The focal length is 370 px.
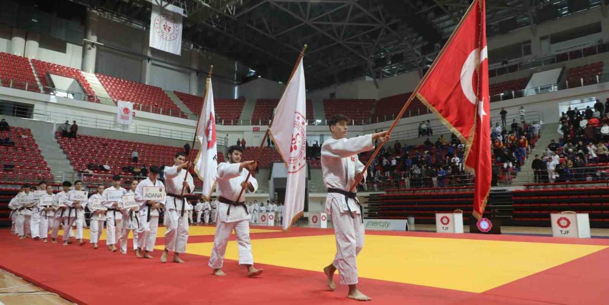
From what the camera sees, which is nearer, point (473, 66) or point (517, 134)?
point (473, 66)

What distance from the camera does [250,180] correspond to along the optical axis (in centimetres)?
505

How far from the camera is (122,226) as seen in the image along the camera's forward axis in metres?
7.83

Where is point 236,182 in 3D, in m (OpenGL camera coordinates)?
(-0.95, -0.42, -5.14)

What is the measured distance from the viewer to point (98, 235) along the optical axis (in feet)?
30.7

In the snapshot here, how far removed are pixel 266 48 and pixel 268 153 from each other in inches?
391

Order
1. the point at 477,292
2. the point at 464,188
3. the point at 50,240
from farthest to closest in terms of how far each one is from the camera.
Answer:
1. the point at 464,188
2. the point at 50,240
3. the point at 477,292

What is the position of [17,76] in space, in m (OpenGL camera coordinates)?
(-16.85, 4.43, -21.67)

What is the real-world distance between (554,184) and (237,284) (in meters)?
15.5

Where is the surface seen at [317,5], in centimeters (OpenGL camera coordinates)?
(90, 1008, -2541)

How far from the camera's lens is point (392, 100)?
32.1 meters

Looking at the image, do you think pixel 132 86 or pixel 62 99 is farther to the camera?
pixel 132 86

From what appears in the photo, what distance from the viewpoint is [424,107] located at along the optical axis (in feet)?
92.0

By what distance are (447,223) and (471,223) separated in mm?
942

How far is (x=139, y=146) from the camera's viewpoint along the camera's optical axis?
23.2 meters

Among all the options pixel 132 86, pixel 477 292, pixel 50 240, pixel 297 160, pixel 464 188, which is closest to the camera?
pixel 477 292

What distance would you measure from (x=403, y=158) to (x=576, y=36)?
15.4 m

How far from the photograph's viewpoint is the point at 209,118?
23.5 feet

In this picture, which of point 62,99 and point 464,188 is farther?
point 62,99

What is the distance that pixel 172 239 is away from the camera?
646 cm

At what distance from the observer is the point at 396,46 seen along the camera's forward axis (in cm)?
3053

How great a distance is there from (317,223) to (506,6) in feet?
63.0

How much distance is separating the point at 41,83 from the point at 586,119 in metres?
30.1
